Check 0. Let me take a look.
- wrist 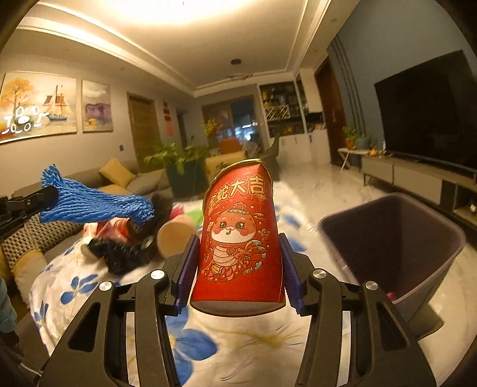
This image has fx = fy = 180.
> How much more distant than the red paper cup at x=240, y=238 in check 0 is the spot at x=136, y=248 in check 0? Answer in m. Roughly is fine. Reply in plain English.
It's 0.2 m deeper.
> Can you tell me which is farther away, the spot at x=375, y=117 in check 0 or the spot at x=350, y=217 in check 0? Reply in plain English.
The spot at x=375, y=117 in check 0 is farther.
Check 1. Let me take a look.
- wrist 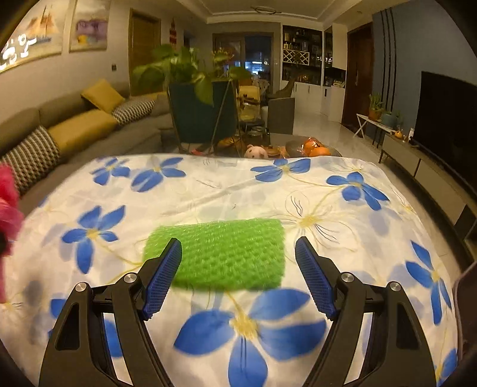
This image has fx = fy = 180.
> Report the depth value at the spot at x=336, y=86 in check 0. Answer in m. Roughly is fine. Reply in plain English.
About 2.7 m.
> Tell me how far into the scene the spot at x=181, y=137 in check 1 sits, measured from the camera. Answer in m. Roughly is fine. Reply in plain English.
The camera is 0.4 m from the spot at x=181, y=137 in check 1.
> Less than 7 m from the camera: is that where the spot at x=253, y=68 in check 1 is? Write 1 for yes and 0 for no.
1
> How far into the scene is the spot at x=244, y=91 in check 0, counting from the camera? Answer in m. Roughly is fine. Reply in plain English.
Close to 4.6 m.
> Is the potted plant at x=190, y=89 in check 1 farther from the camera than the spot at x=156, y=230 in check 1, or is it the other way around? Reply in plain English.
That would be the potted plant at x=190, y=89 in check 1.
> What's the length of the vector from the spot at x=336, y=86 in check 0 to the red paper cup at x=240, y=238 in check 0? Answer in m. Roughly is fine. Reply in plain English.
I get 3.9 m.
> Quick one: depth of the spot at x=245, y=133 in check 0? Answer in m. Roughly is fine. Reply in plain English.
The depth is 4.9 m.
